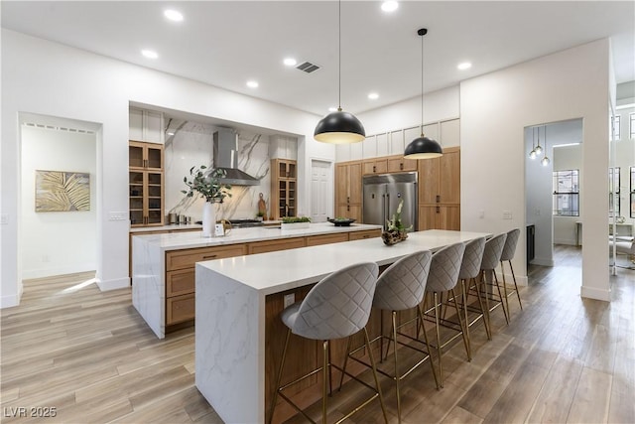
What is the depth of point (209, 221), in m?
3.154
